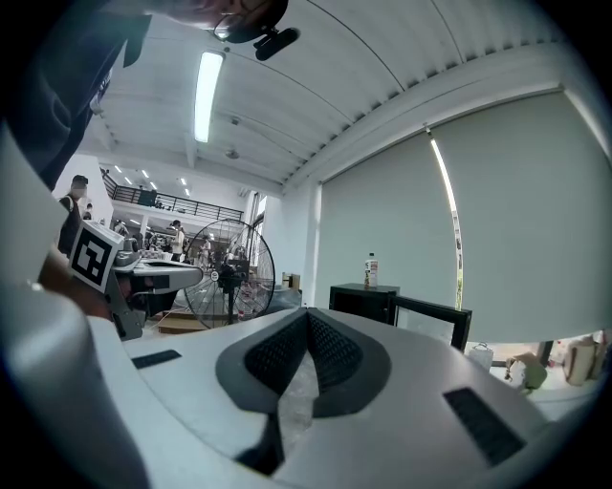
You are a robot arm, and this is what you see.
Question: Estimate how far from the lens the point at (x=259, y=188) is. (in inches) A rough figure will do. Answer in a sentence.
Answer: The depth of the point at (x=259, y=188) is 100 inches.

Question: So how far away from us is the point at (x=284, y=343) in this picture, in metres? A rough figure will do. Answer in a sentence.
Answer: The estimated depth of the point at (x=284, y=343) from the camera is 0.08 metres.

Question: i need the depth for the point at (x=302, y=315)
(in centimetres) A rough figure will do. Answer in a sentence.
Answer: The camera is separated from the point at (x=302, y=315) by 10 centimetres.

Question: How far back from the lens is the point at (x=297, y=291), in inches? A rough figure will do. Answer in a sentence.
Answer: The point at (x=297, y=291) has a depth from the camera of 74 inches.

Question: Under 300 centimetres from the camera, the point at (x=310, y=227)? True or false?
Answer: true

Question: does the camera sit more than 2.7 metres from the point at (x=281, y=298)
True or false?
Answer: false

